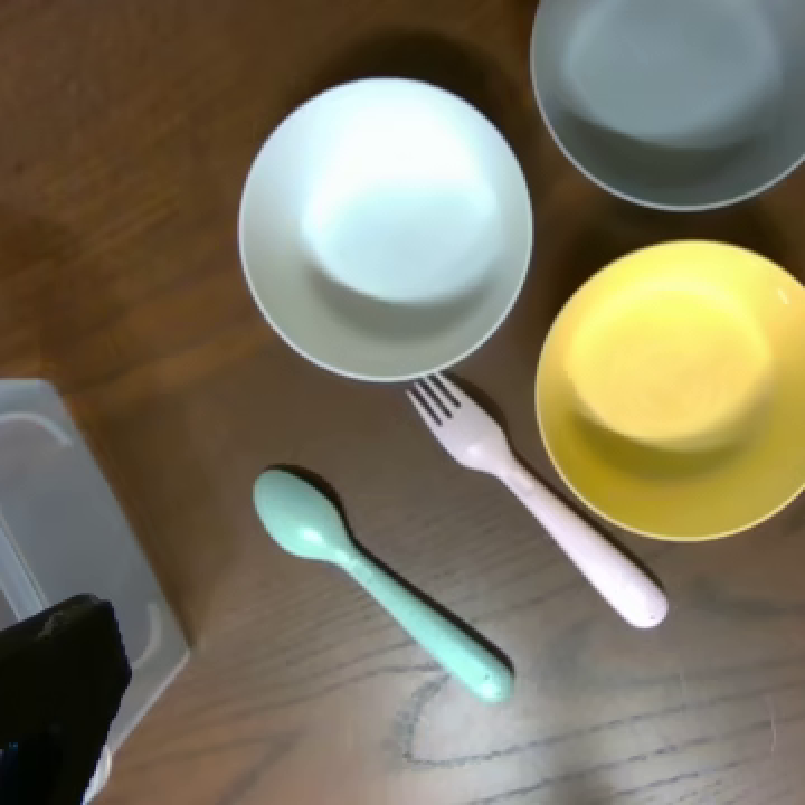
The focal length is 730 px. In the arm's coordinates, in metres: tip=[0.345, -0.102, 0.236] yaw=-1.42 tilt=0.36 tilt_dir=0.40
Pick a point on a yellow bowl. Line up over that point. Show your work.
Yellow bowl: pixel (692, 361)
Spot straight below the gripper: (510, 432)
Offset right in the picture ≈ 0.082 m
Offset up in the picture ≈ 0.034 m
Picture right, in the arm's axes = (cos(yaw), sin(yaw)) = (cos(-1.42), sin(-1.42)) = (0.150, -0.989)
Picture up, in the arm's axes = (-sin(yaw), cos(yaw)) = (0.989, 0.150)
Move = offset right × picture right + offset up × picture up = 0.082 × (0.150, -0.989) + 0.034 × (0.989, 0.150) = (0.046, -0.076) m
New position = tip + move = (0.345, -0.102) + (0.046, -0.076) = (0.391, -0.178) m
Distance to move = √(0.046² + (-0.076)²) = 0.089 m
Lined up already (within 0.02 m)? 0.089 ≥ 0.02, so no
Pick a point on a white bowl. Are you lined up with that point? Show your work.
White bowl: pixel (387, 224)
Spot straight below the gripper: (510, 432)
Offset right in the picture ≈ -0.056 m
Offset up in the picture ≈ 0.097 m
Picture right, in the arm's axes = (cos(yaw), sin(yaw)) = (cos(-1.42), sin(-1.42)) = (0.150, -0.989)
Picture up, in the arm's axes = (-sin(yaw), cos(yaw)) = (0.989, 0.150)
Move = offset right × picture right + offset up × picture up = -0.056 × (0.150, -0.989) + 0.097 × (0.989, 0.150) = (0.088, 0.070) m
New position = tip + move = (0.345, -0.102) + (0.088, 0.070) = (0.433, -0.032) m
Distance to move = √(0.088² + 0.070²) = 0.112 m
Lined up (within 0.02 m)? 0.112 ≥ 0.02, so no
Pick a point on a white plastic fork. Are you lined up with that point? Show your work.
White plastic fork: pixel (468, 432)
Spot straight below the gripper: (510, 432)
Offset right in the picture ≈ -0.018 m
Offset up in the picture ≈ 0.001 m
Picture right, in the arm's axes = (cos(yaw), sin(yaw)) = (cos(-1.42), sin(-1.42)) = (0.150, -0.989)
Picture up, in the arm's axes = (-sin(yaw), cos(yaw)) = (0.989, 0.150)
Move = offset right × picture right + offset up × picture up = -0.018 × (0.150, -0.989) + 0.001 × (0.989, 0.150) = (-0.002, 0.018) m
New position = tip + move = (0.345, -0.102) + (-0.002, 0.018) = (0.343, -0.084) m
Distance to move = √((-0.002)² + 0.018²) = 0.018 m
Lined up (within 0.02 m)? 0.018 < 0.02, so yes
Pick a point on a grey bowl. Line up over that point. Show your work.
Grey bowl: pixel (692, 88)
Spot straight below the gripper: (510, 432)
Offset right in the picture ≈ 0.079 m
Offset up in the picture ≈ 0.153 m
Picture right, in the arm's axes = (cos(yaw), sin(yaw)) = (cos(-1.42), sin(-1.42)) = (0.150, -0.989)
Picture up, in the arm's axes = (-sin(yaw), cos(yaw)) = (0.989, 0.150)
Move = offset right × picture right + offset up × picture up = 0.079 × (0.150, -0.989) + 0.153 × (0.989, 0.150) = (0.163, -0.055) m
New position = tip + move = (0.345, -0.102) + (0.163, -0.055) = (0.508, -0.157) m
Distance to move = √(0.163² + (-0.055)²) = 0.172 m
Lined up already (within 0.02 m)? 0.172 ≥ 0.02, so no
